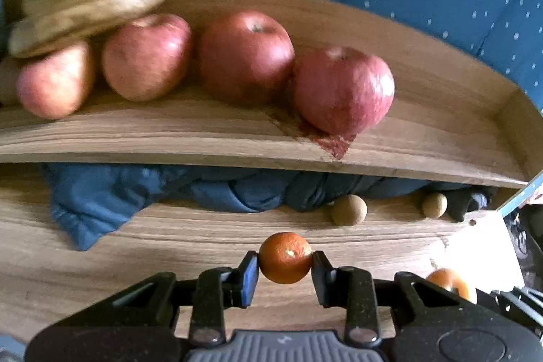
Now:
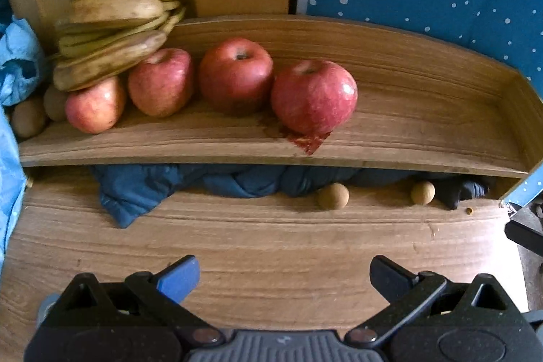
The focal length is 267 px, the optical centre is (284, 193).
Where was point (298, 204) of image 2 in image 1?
[306, 221]
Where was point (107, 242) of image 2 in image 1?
[63, 269]
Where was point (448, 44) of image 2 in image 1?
[464, 52]
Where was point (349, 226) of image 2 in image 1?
[366, 244]
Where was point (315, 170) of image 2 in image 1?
[332, 179]
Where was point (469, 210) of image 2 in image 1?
[473, 222]
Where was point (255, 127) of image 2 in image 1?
[267, 122]
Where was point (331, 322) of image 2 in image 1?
hidden
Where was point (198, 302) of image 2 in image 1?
hidden
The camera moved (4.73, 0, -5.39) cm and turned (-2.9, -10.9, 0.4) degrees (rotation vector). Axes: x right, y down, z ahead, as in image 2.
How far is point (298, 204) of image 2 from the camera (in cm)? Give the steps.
Match in image 1: (306, 221)
Lens distortion: small
Corrected for the turn = (306, 221) rotated by (2.9, 10.9, -0.4) degrees = (359, 208)
Parallax in x = 359 - 298 = 61 px
Pixels from centre = 359 - 284 = 75 px
Depth = (focal length · move right - pixels from centre · move ahead) / parallax = (267 · 4.73 - 75 · (-5.39)) / 61 = (1262.91 - (-404.25)) / 61 = 1667.16 / 61 = 27.3 cm
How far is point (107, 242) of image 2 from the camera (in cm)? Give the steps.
Match in image 1: (63, 269)
Lens distortion: too large to triangulate
Estimated depth ≈ 23.8 cm
